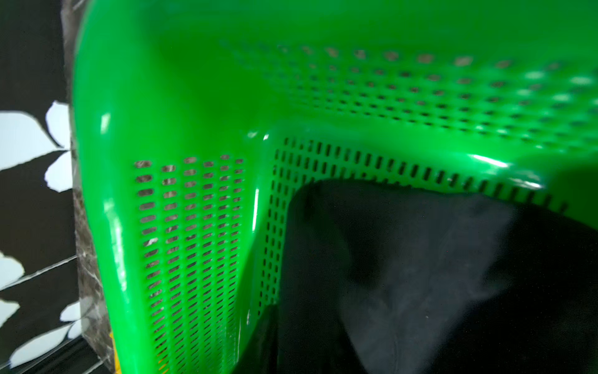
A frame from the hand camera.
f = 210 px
Q: Distance of the basket at 193,97 from the lens, in inches?
A: 3.9
Q: I want to know how far pixel 211,338 is from the camera. Answer in inches.
A: 7.3
Q: Which of pixel 272,196 and pixel 510,83 is at the front, depth-wise?
A: pixel 510,83
